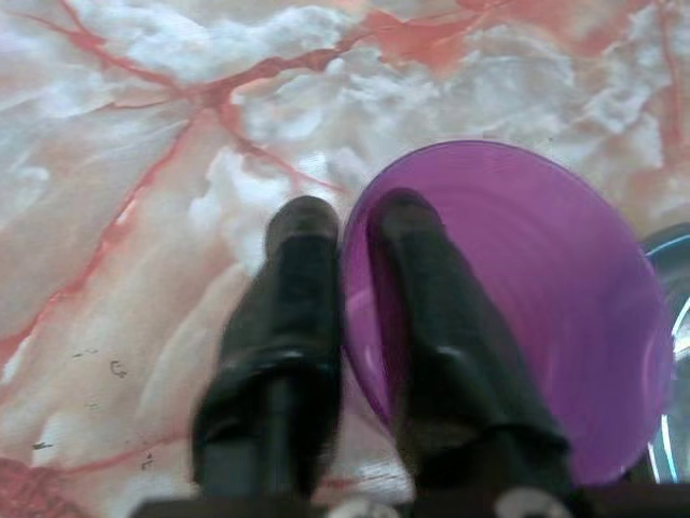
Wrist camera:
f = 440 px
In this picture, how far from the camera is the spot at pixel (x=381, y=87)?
It's 23.6 cm away.
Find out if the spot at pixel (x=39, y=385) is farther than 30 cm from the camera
No
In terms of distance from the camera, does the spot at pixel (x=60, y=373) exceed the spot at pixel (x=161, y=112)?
No
